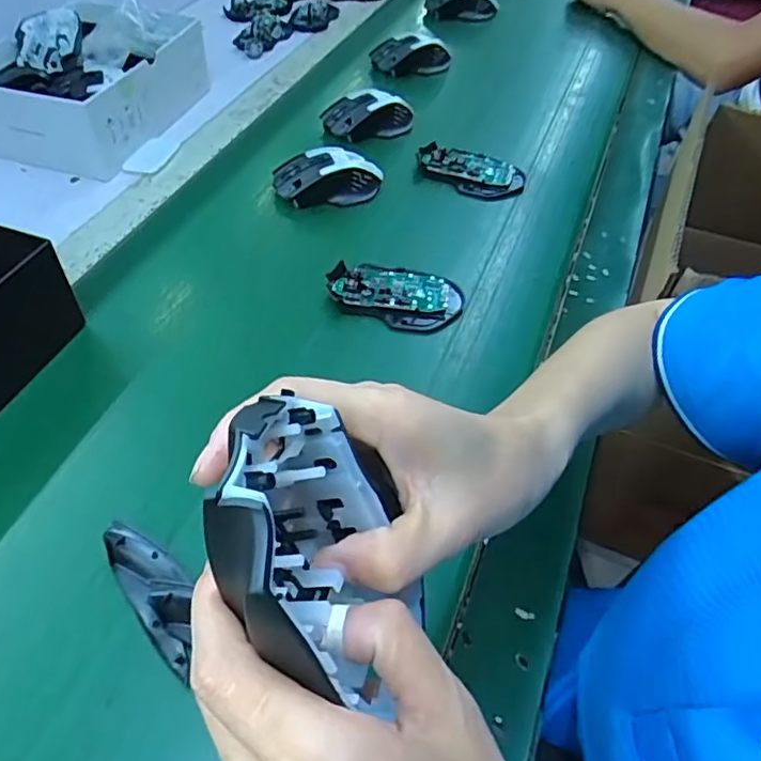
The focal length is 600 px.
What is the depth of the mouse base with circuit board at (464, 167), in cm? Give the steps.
Edges: (416, 157), (523, 189)
True span ≈ 11.7 cm
Span in the image = √((523 − 416)² + (189 − 157)²) = 112 px
Depth = focal length × true span / span in the image = 600 × 11.7 / 112 = 62.7 cm
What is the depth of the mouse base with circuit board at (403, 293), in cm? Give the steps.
Edges: (326, 285), (462, 311)
True span ≈ 11.8 cm
Span in the image = √((462 − 326)² + (311 − 285)²) = 138 px
Depth = focal length × true span / span in the image = 600 × 11.8 / 138 = 51.3 cm
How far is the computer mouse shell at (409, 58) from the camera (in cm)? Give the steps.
Edges: (369, 57), (450, 54)
True span ≈ 10.5 cm
Span in the image = √((450 − 369)² + (57 − 54)²) = 81 px
Depth = focal length × true span / span in the image = 600 × 10.5 / 81 = 77.8 cm
